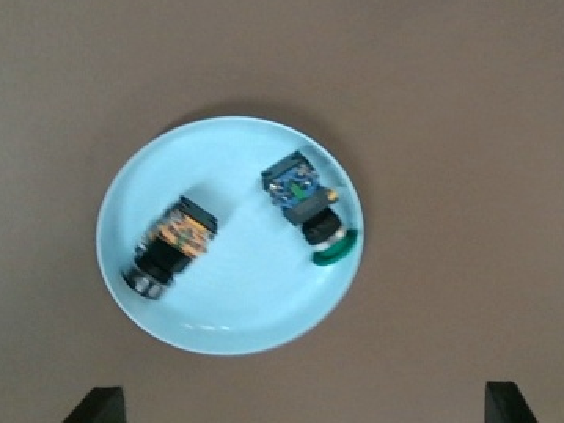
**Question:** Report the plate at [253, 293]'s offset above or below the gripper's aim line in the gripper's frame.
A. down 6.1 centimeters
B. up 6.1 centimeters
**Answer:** A.

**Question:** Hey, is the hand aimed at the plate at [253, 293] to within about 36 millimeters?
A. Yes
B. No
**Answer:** B.

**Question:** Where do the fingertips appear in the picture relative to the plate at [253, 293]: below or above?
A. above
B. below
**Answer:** B.

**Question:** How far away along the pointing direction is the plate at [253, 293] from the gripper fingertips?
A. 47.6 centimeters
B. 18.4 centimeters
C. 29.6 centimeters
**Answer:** C.

